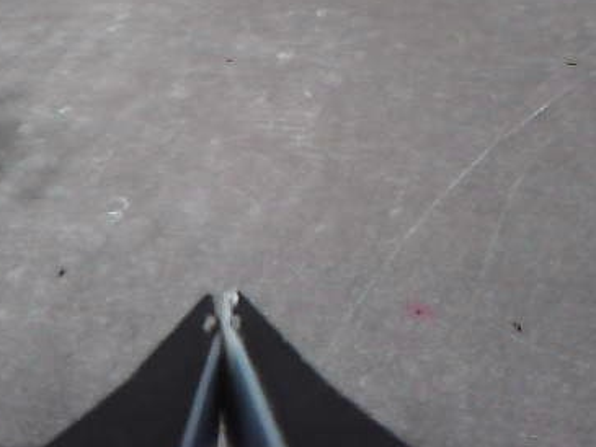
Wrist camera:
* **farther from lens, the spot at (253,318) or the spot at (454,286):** spot at (454,286)
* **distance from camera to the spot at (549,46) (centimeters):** 51.1
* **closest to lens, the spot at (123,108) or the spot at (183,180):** spot at (183,180)
